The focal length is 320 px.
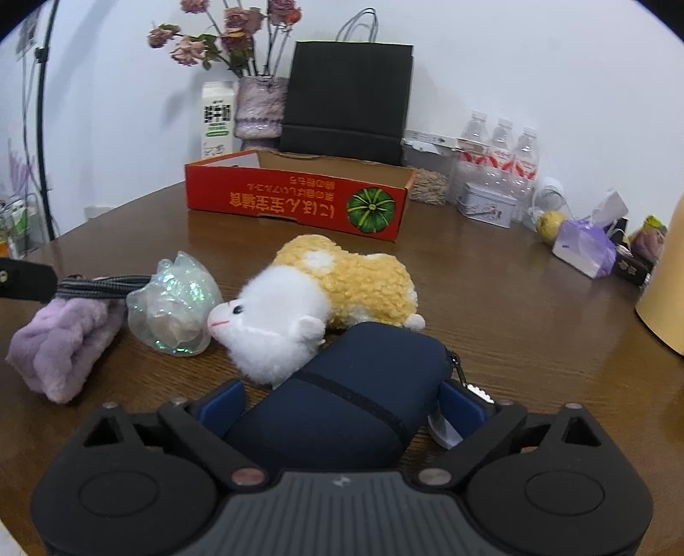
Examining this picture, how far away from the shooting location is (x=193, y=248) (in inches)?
12.76

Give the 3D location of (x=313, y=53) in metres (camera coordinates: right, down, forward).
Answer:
(-0.060, -0.523, 0.494)

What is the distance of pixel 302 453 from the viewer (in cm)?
10.0

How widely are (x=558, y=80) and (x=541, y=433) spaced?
31.71 inches

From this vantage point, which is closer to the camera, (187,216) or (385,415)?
(385,415)

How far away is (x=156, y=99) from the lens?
695mm

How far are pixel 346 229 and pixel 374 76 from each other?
36.2 centimetres

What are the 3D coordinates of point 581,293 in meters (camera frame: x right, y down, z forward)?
(0.336, -0.021, 0.356)

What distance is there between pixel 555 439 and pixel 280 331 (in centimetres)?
12.8

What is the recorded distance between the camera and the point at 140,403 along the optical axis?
151 mm

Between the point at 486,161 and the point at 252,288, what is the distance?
24.30 inches

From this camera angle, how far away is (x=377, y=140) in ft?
1.83

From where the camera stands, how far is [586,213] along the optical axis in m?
0.59

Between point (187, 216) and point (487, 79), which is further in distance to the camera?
point (487, 79)

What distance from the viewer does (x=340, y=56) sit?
48.6 centimetres

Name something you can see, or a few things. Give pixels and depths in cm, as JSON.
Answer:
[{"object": "yellow-and-white plush toy", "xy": [325, 299], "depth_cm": 18.5}, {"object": "navy zip pouch", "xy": [342, 397], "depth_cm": 11.5}, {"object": "iridescent plastic wad", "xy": [175, 308], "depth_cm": 16.5}]

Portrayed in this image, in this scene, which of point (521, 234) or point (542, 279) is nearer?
point (542, 279)

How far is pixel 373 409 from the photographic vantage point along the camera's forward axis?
11.2cm
